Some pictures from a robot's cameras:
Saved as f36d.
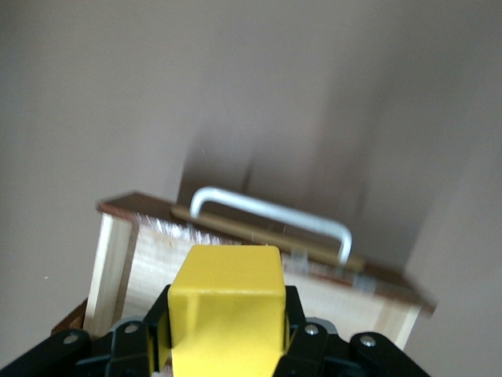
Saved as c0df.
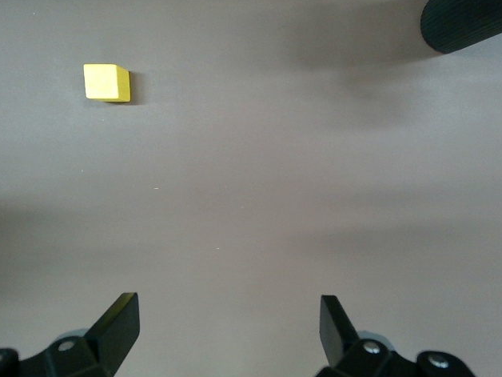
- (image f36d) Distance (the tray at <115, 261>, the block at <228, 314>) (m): 0.256
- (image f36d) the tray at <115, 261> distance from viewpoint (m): 0.345
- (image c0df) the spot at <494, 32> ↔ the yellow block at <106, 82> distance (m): 0.537
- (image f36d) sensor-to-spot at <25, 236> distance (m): 0.517
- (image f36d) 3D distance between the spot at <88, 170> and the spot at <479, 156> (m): 0.568
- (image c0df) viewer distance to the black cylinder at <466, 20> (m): 0.393
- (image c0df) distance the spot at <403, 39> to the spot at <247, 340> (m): 0.601
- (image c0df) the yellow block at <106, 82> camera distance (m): 0.457
